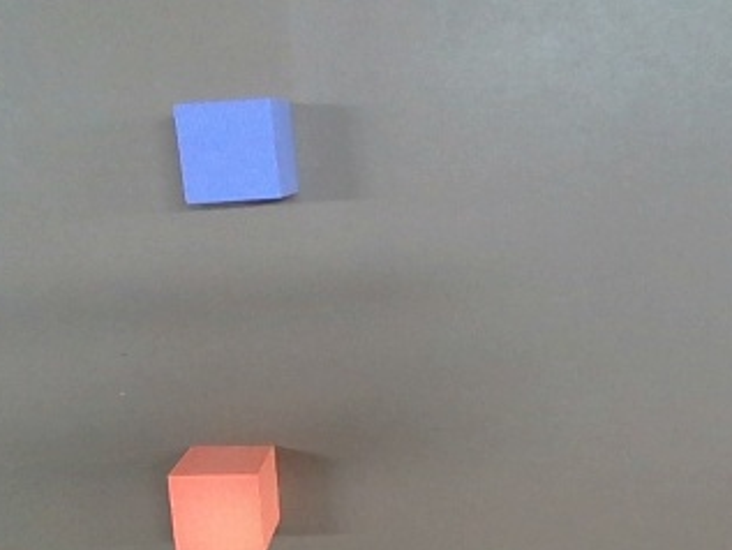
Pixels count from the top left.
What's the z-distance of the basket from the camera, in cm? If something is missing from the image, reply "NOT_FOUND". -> NOT_FOUND
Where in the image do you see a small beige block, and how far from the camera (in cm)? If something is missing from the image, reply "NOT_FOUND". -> NOT_FOUND
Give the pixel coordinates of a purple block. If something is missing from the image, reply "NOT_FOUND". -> (234, 151)
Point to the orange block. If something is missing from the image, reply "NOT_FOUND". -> (220, 498)
